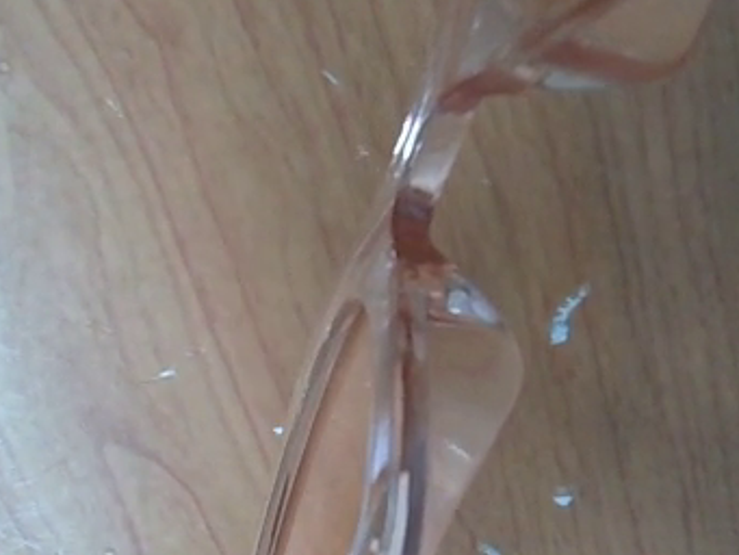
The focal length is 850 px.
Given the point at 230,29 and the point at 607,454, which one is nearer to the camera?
the point at 230,29

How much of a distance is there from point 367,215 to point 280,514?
5.4 cm

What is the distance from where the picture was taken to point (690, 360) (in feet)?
0.495

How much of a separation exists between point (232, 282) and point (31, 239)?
1.29 inches

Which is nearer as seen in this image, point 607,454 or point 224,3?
point 224,3

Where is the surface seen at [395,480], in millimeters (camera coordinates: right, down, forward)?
(4, 33, 136)

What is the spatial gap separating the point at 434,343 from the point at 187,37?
6.2 centimetres

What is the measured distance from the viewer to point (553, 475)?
152mm

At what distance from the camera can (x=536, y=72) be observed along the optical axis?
0.136m

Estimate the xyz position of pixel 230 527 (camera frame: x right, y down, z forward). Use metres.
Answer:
(-0.025, 0.045, 0.146)

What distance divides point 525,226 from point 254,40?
0.052 m

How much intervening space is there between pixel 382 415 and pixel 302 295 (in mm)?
23

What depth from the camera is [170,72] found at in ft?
0.420

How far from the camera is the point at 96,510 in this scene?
0.142 m

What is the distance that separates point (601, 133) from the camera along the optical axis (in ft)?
0.458

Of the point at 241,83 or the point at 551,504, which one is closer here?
the point at 241,83

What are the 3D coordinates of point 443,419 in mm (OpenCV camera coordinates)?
(12, 24, 147)

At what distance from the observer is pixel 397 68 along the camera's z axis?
0.133 metres

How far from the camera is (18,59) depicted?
12.4cm

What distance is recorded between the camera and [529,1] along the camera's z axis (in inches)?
5.27

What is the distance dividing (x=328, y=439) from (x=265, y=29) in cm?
6.6
